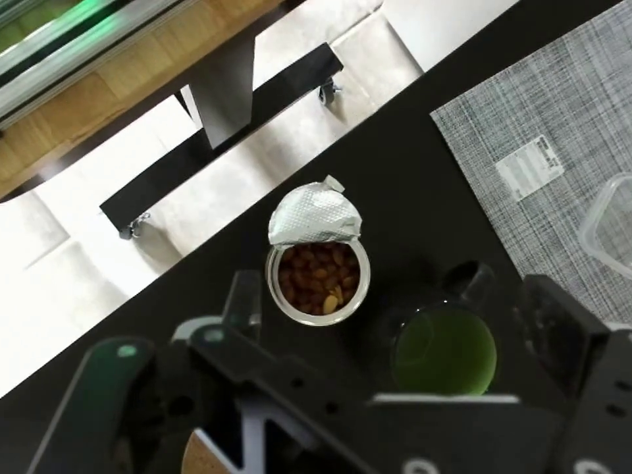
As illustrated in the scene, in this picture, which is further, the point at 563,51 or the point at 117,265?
the point at 117,265

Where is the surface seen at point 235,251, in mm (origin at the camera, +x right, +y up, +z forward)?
(-76, -13, 450)

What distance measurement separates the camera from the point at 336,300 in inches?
16.51

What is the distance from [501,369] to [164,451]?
0.336 metres

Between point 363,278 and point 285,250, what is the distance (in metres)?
0.071

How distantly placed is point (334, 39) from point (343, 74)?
0.342ft

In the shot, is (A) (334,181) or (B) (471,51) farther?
(B) (471,51)

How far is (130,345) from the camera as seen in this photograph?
0.348 ft

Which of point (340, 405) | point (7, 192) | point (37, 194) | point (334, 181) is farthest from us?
point (37, 194)

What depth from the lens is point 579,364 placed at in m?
0.129

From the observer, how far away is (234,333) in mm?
116

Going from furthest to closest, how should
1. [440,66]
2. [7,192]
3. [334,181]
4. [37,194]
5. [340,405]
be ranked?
[37,194]
[440,66]
[7,192]
[334,181]
[340,405]

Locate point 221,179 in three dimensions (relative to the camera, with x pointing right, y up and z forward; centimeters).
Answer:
(-23.1, 14.1, 117.2)

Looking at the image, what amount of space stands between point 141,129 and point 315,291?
90.5cm

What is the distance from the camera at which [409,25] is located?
1260 millimetres

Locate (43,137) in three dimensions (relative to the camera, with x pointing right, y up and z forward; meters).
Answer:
(-0.244, 0.089, 0.424)

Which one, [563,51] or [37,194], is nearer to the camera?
[563,51]

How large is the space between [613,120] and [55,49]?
0.547 meters

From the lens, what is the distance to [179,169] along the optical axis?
1.106 meters

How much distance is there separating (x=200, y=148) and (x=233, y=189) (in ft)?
0.419

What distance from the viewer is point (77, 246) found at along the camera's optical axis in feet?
3.626

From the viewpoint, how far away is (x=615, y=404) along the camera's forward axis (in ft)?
0.290

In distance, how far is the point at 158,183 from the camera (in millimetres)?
1101
